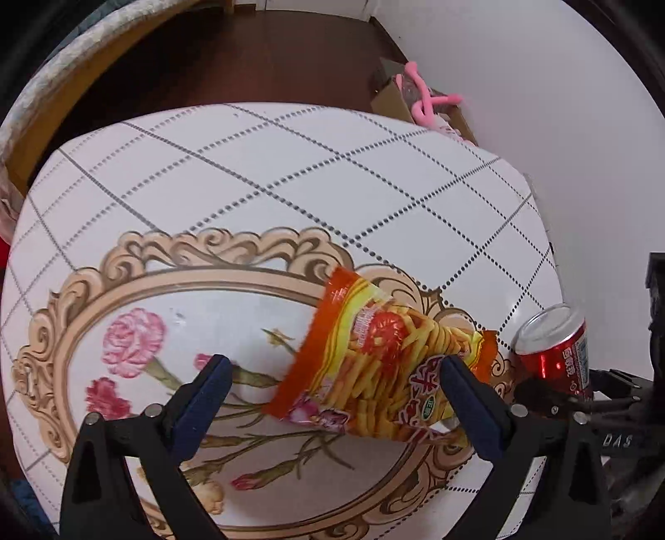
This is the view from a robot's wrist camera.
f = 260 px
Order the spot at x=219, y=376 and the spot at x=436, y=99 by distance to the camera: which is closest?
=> Should be the spot at x=219, y=376.
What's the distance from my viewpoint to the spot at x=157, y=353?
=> Roughly 11.7 cm.
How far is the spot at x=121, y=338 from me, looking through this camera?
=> 11.2 cm.
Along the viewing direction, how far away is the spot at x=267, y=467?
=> That's 11.0 cm.
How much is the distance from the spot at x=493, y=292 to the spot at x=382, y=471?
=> approx 16.1 cm
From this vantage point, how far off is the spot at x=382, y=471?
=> It's about 12.2 cm away.
